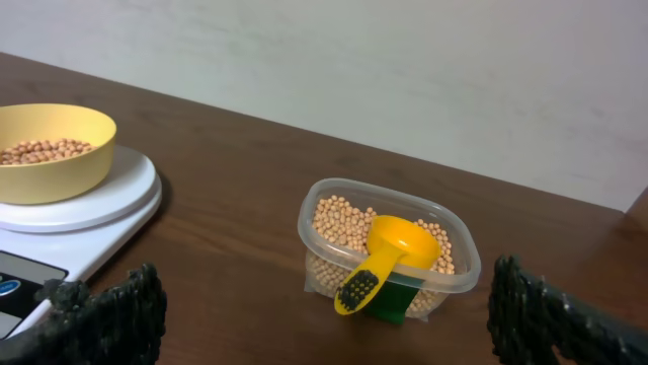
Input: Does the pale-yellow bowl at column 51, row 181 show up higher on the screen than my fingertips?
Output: Yes.
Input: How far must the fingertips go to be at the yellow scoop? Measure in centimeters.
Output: 20.4
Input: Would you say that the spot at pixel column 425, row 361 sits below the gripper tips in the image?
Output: Yes.
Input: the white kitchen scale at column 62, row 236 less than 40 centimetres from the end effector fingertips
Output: Yes.
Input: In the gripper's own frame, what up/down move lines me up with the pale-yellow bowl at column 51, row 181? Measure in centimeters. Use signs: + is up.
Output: -3.5
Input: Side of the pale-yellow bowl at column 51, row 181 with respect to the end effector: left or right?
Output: left
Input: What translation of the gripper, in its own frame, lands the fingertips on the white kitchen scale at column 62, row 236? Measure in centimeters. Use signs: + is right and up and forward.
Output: [-21.8, -8.5, 15.5]
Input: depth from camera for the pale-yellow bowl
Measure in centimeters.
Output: 25.4
